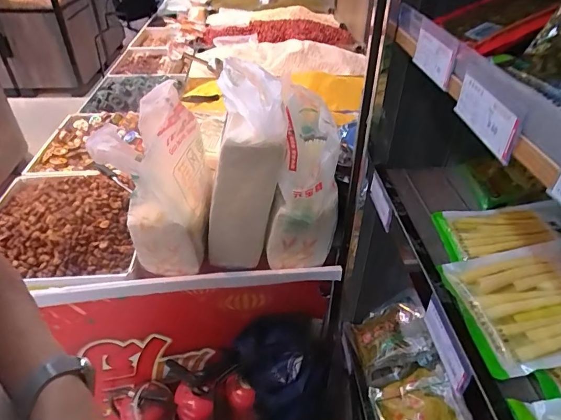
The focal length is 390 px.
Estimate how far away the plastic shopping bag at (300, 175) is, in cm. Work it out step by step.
Edges: (315, 93), (296, 268)
Actual size ≈ 39.9 cm
Size in pixels = √((315 - 296)² + (268 - 93)²) = 176 px
Depth = focal length · actual size / size in pixels = 390 · 39.9 / 176 = 88.4 cm
